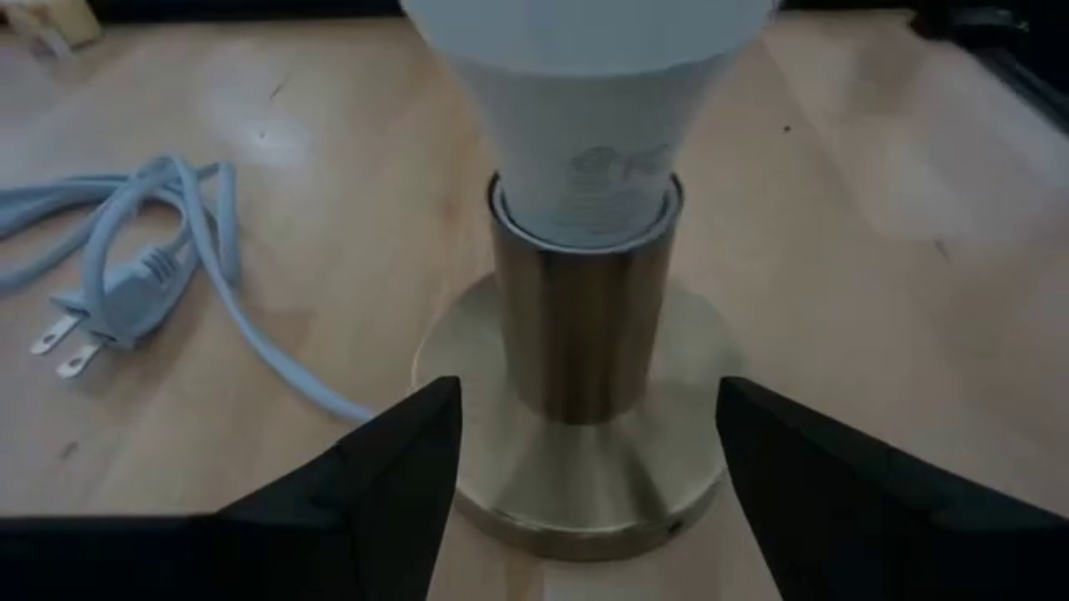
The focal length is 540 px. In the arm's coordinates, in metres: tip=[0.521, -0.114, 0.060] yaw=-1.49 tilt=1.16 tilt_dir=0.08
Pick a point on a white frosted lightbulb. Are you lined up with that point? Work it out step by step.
White frosted lightbulb: pixel (580, 182)
Spot straight below the gripper: (579, 493)
Offset right in the image ≈ -0.003 m
Offset up in the image ≈ 0.013 m
Image right, in the arm's axes = (cos(yaw), sin(yaw)) = (cos(-1.49), sin(-1.49)) = (0.081, -0.997)
Image up, in the arm's axes = (-sin(yaw), cos(yaw)) = (0.997, 0.081)
Move = offset right · image right + offset up · image up = -0.003 · (0.081, -0.997) + 0.013 · (0.997, 0.081) = (0.013, 0.004) m
New position = tip + move = (0.521, -0.114) + (0.013, 0.004) = (0.534, -0.110) m
Length of the move = √(0.013² + 0.004²) = 0.014 m
Lined up (within 0.02 m)? 0.014 < 0.02, so yes
